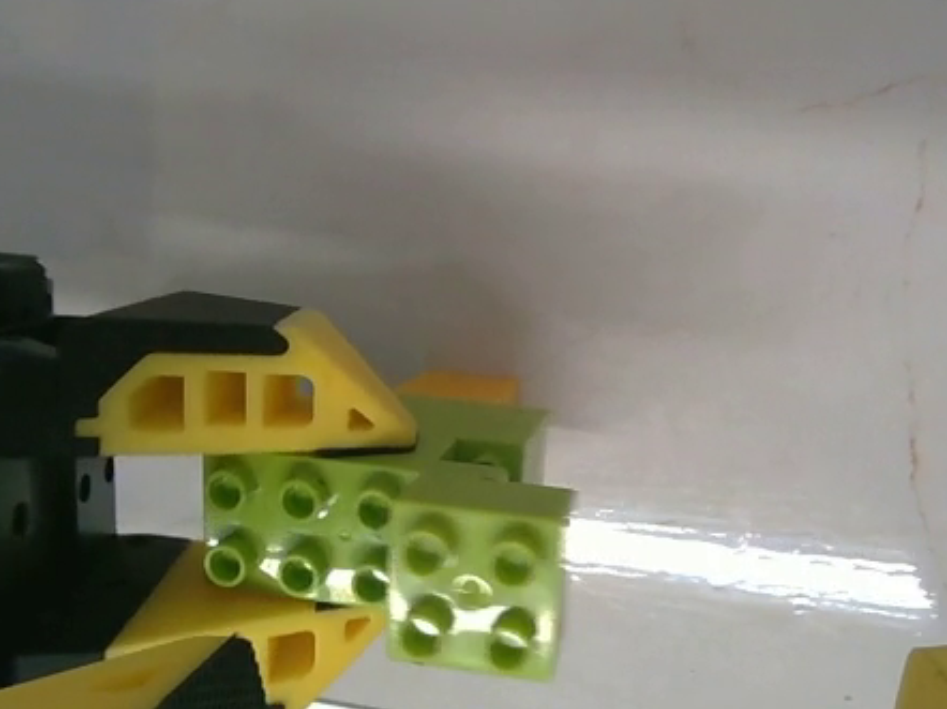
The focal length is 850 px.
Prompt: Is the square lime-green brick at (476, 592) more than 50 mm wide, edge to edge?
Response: no

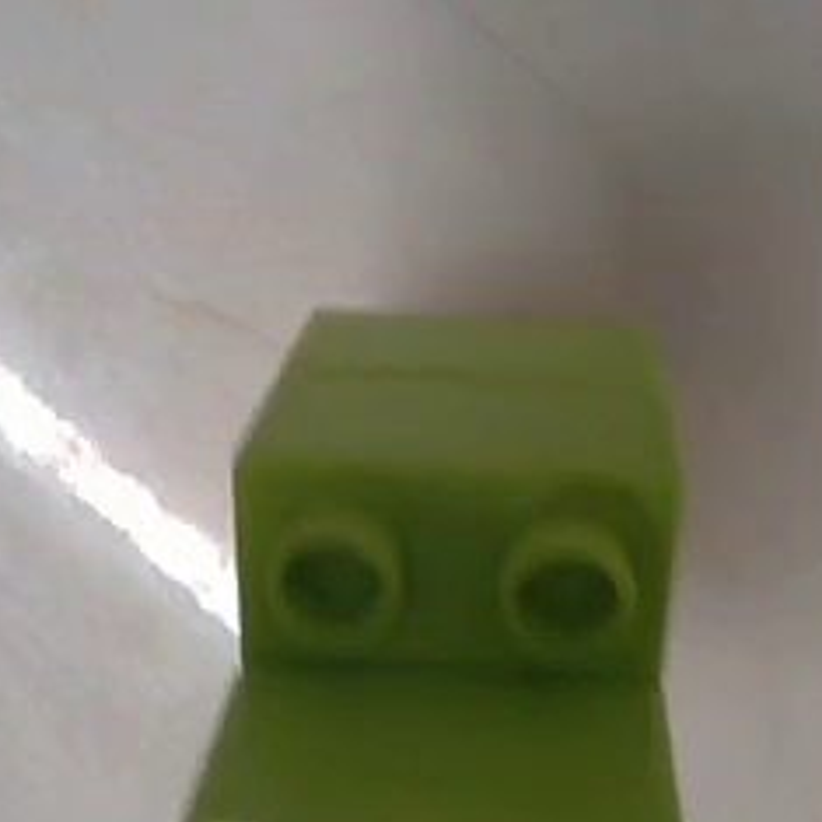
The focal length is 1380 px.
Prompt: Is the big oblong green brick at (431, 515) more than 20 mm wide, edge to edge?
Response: yes

